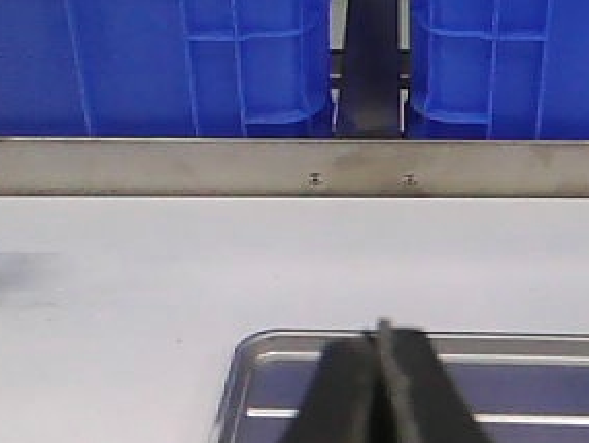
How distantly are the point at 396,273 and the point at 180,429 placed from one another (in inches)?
5.76

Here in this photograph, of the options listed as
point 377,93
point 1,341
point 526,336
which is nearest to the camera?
point 526,336

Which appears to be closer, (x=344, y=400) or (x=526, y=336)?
(x=344, y=400)

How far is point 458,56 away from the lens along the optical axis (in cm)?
52.7

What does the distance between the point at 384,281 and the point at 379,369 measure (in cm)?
40.3

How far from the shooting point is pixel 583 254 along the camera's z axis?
513 mm

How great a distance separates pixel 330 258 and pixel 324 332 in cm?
8.1

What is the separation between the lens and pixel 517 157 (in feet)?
1.80

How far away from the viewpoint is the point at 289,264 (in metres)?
0.53

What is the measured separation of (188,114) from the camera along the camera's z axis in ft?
1.87

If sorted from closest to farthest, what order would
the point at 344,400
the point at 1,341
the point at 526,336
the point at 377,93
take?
the point at 344,400 → the point at 526,336 → the point at 1,341 → the point at 377,93

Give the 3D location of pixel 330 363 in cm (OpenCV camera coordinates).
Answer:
(0.4, 1.5, 10.7)

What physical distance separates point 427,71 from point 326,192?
93 mm

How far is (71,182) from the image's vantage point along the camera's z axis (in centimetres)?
59.6

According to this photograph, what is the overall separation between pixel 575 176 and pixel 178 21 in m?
0.23

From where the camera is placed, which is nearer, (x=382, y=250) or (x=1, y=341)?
(x=1, y=341)

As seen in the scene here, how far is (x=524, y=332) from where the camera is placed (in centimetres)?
45.3

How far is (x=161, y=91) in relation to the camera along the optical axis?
56.3cm

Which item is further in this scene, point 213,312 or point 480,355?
point 213,312

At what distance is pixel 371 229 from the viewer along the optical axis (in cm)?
54.9

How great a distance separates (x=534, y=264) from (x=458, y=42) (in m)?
0.12

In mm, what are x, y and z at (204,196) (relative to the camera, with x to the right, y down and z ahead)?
(-52, -15, 597)

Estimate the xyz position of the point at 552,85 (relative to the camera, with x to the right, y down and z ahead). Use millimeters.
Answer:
(139, -73, 529)
